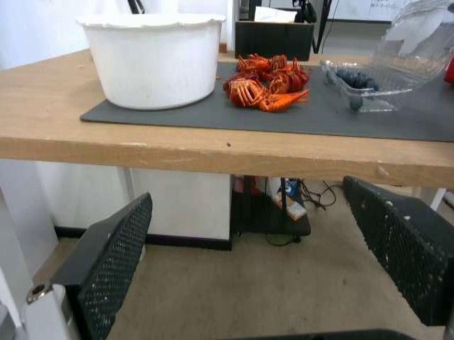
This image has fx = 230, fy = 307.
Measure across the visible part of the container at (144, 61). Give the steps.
Physical size: about 18.7 cm
Edges: (94, 61), (217, 61)
Size in the image = 217 - 94 = 123 px
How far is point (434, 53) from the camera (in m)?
0.305
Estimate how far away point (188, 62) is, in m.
0.330
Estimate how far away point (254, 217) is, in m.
1.296
